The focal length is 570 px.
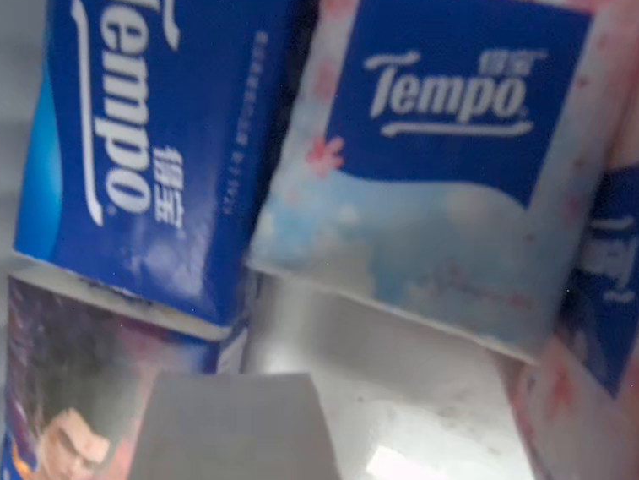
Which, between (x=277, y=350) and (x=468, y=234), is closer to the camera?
(x=468, y=234)

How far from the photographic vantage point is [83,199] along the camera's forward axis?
106mm

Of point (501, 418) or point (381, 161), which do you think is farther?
point (501, 418)

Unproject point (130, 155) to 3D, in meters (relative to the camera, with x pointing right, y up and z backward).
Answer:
(-0.036, 0.015, -0.102)

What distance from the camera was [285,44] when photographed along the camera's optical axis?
0.095m

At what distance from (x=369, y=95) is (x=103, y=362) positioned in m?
0.072

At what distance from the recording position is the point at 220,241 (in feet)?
0.343

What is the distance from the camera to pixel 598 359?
0.095 m

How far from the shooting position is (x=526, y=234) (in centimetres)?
9.6

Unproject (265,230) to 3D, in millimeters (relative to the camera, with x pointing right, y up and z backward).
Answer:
(-11, 2, -104)

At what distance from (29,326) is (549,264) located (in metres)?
0.100

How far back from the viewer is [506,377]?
0.127m

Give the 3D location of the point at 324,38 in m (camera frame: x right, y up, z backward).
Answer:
(0.000, 0.031, -0.095)

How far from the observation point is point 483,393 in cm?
13.2

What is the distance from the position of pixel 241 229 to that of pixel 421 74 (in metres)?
0.039

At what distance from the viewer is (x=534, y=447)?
0.113 meters

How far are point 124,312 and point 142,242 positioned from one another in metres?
0.015

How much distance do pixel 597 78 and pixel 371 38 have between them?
33 millimetres

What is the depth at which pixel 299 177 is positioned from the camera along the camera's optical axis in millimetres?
99

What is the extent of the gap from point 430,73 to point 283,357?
0.232ft
